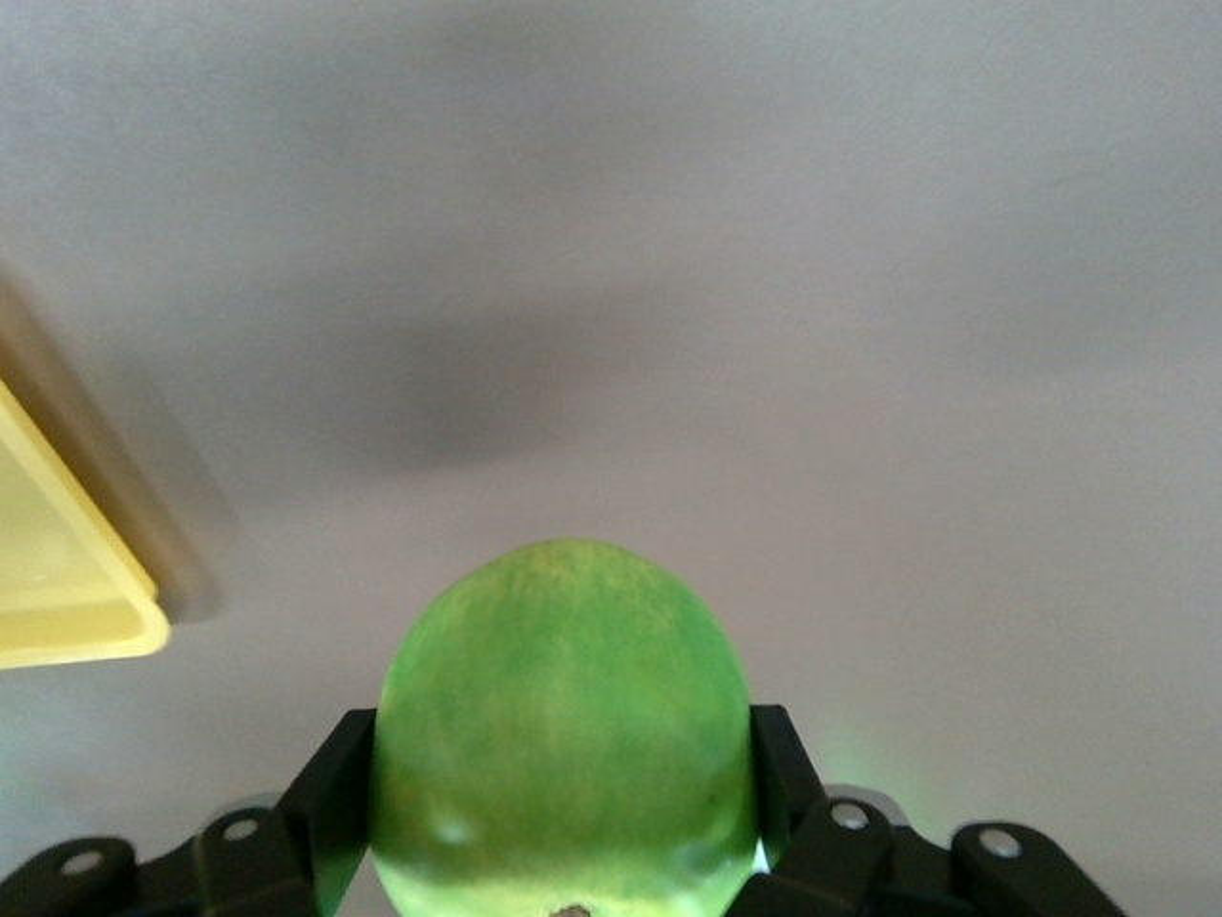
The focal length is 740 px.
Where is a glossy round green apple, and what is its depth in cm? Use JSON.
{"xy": [562, 736], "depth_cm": 12.3}
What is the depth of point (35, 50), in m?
0.294
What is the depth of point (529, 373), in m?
0.373
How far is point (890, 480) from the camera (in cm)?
40.3
